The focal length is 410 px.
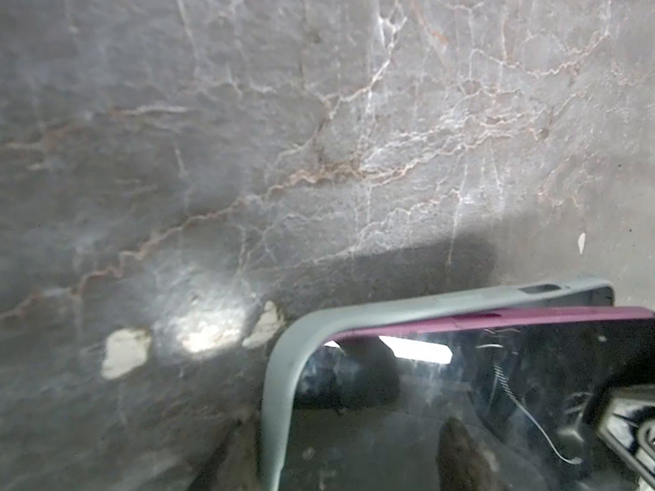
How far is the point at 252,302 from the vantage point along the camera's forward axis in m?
0.094

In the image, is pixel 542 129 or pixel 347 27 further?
pixel 542 129

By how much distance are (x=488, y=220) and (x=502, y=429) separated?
6.4 cm

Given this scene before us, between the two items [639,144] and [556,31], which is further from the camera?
[639,144]

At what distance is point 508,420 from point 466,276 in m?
0.045

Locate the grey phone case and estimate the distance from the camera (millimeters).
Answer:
[281, 378], 95 millimeters

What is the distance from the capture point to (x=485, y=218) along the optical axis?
0.147 meters

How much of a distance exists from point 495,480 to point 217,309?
6.0 cm

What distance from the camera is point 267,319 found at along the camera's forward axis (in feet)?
0.321

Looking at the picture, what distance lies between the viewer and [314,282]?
4.09 inches

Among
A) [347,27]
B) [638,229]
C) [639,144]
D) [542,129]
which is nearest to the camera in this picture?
[347,27]

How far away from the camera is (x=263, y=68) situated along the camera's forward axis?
0.080 meters

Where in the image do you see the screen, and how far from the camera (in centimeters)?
(502, 366), 12.0 centimeters

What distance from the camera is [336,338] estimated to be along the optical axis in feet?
0.314

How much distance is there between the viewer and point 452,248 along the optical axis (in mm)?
138

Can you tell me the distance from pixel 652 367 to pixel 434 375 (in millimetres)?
98

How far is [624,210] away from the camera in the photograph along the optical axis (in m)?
0.249

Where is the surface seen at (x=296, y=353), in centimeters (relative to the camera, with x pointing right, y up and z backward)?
(-0.7, -2.2, -9.4)

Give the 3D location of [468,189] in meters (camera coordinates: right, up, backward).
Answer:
(0.048, 0.018, -0.136)
